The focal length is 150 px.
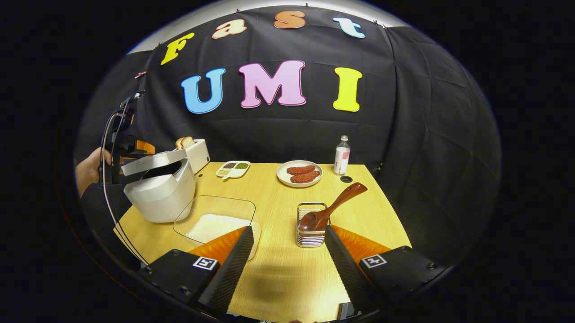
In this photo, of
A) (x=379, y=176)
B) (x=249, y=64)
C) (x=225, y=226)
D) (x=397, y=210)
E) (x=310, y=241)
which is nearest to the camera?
(x=310, y=241)

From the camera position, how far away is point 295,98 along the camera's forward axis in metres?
0.691

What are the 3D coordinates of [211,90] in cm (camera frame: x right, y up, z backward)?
(-44.7, 48.6, -64.8)

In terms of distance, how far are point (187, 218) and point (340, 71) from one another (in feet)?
3.284

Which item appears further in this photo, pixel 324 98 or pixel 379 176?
pixel 379 176

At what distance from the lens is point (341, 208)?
1.415 feet

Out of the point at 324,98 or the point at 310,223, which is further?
the point at 324,98

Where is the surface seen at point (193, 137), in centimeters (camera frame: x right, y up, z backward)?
(-61.5, 19.7, -78.2)

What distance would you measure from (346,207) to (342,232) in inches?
14.18

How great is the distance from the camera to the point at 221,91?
657mm

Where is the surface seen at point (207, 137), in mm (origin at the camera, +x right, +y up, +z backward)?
(-505, 189, -788)

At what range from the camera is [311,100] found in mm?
697

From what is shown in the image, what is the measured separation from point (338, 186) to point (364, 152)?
1.506 ft

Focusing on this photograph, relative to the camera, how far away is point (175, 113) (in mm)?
672

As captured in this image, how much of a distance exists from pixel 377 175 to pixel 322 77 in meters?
0.849

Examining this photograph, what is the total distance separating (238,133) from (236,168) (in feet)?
0.789

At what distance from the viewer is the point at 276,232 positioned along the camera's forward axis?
1.180 ft

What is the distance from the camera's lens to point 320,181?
0.590 m

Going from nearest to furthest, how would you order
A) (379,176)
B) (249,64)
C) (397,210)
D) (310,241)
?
1. (310,241)
2. (249,64)
3. (397,210)
4. (379,176)

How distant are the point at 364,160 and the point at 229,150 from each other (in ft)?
2.882

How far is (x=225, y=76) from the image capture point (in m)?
0.611

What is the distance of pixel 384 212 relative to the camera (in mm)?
380

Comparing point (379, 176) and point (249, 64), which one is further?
point (379, 176)
